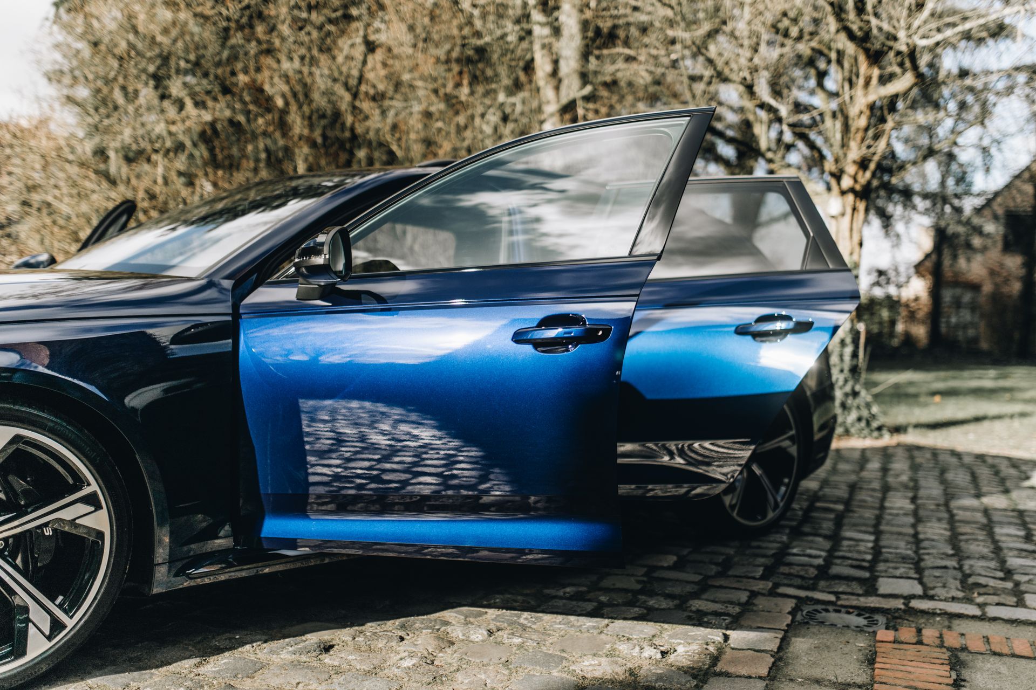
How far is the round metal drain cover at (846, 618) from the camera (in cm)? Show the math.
Edge pixels: (799, 611), (885, 624)
Physical size ~ 34.8 cm
Size in the image = sqrt((885 - 799)**2 + (624 - 611)**2) = 87 px
Focal length ~ 880 px
Depth = focal length * physical size / size in the image = 880 * 34.8 / 87 = 352.0 cm
